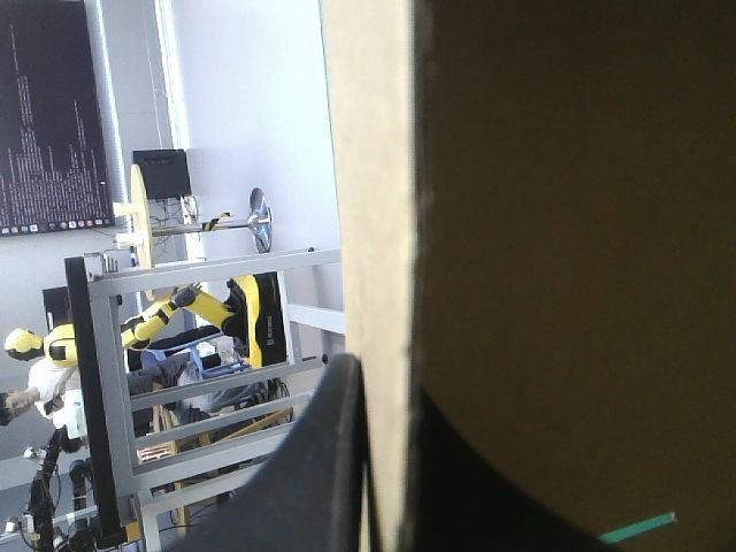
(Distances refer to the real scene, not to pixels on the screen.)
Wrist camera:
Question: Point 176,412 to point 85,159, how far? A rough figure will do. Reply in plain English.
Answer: About 2.4 m.

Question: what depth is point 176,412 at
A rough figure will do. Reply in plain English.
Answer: Maybe 3.2 m.

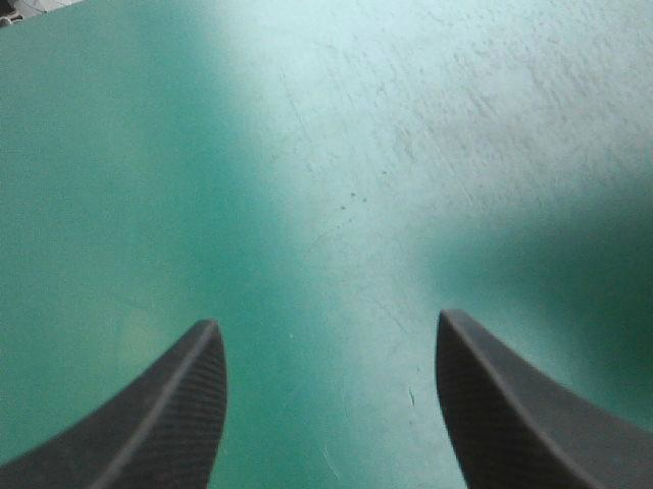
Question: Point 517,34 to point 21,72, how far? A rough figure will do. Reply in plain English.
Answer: About 0.5 m.

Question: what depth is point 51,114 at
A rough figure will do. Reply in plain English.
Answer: Maybe 0.5 m.

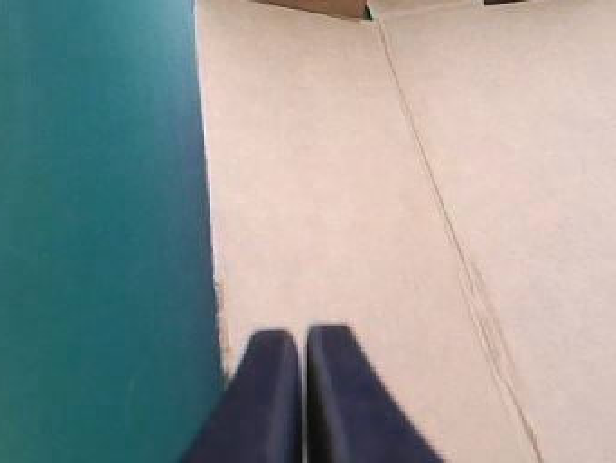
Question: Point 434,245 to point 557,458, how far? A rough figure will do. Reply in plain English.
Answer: About 0.1 m.

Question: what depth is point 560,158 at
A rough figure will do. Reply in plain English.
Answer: Maybe 0.4 m.

